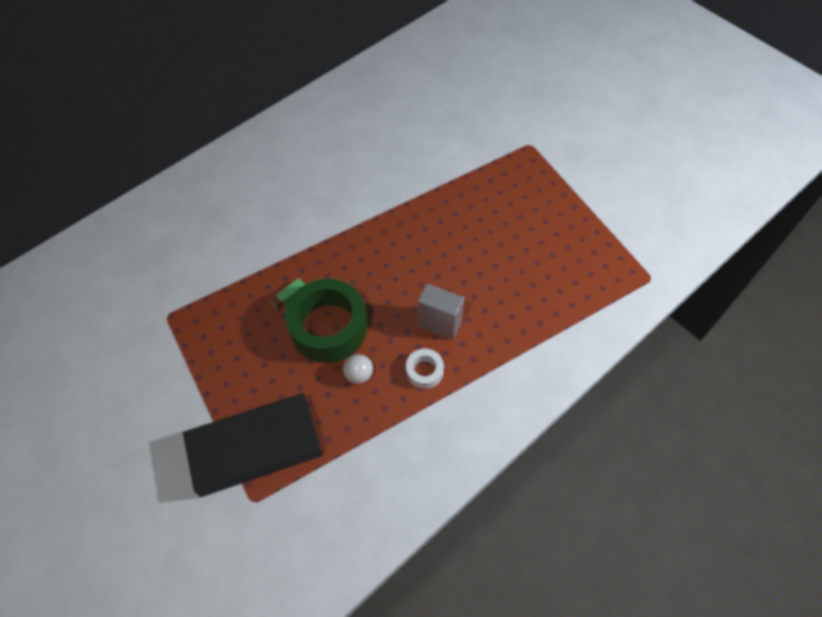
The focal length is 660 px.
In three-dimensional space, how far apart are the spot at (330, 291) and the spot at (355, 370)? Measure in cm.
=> about 12.7 cm
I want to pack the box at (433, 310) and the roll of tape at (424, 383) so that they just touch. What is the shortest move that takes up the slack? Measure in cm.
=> about 3.5 cm
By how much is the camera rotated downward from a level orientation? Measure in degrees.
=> about 61°
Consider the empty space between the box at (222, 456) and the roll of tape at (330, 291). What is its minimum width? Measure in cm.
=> about 5.9 cm
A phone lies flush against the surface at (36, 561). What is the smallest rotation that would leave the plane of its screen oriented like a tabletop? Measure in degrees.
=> about 0°
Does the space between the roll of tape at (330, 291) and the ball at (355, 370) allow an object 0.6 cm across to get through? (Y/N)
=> Y
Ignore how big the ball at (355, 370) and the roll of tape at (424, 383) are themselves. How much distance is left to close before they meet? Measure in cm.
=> about 4.6 cm
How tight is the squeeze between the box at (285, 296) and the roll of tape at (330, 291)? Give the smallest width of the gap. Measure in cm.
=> about 1.8 cm
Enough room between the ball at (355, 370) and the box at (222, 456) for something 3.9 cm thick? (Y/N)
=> Y
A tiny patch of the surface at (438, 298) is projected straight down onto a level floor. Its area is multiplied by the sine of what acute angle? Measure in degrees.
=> about 90°
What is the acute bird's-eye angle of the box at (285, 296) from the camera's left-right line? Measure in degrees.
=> about 42°
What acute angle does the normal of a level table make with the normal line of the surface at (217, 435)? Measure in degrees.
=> about 0°
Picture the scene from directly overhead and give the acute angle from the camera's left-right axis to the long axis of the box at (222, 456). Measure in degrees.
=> about 19°
